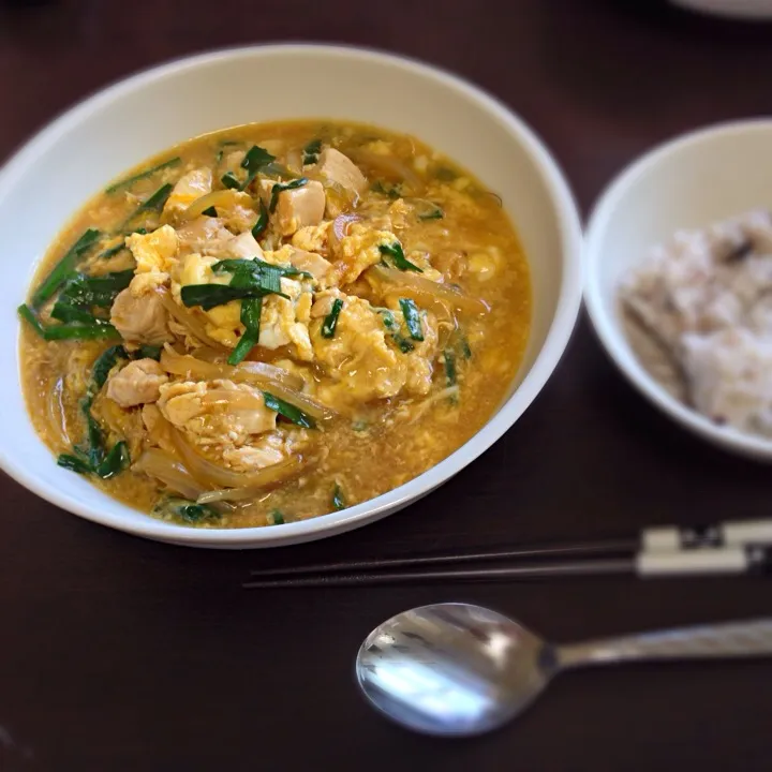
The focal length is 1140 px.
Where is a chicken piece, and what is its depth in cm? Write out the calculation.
Location: (216, 412)
Edge pixels: (157, 402), (275, 421)
Span in the image = sqrt((275 - 157)**2 + (421 - 402)**2) = 120 px
Real span ~ 3.8 cm
Distance = focal length * real span / span in the image = 1140 * 3.8 / 120 = 36.1 cm
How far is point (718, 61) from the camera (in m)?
0.49
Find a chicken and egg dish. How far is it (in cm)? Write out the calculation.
Location: (272, 323)
Edge pixels: (28, 387), (525, 263)
Span in the image = sqrt((525 - 28)**2 + (387 - 263)**2) = 512 px
Real span ~ 17.2 cm
Distance = focal length * real span / span in the image = 1140 * 17.2 / 512 = 38.3 cm
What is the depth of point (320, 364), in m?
0.38
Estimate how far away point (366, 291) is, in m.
0.39
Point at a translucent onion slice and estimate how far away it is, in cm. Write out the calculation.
Location: (251, 376)
Edge pixels: (161, 355), (335, 413)
Span in the image = sqrt((335 - 161)**2 + (413 - 355)**2) = 183 px
Real span ~ 6.0 cm
Distance = focal length * real span / span in the image = 1140 * 6.0 / 183 = 37.4 cm
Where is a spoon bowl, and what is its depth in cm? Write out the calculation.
Location: (453, 668)
Edge pixels: (356, 668), (553, 668)
Span in the image = 553 - 356 = 197 px
Real span ~ 5.8 cm
Distance = focal length * real span / span in the image = 1140 * 5.8 / 197 = 33.6 cm
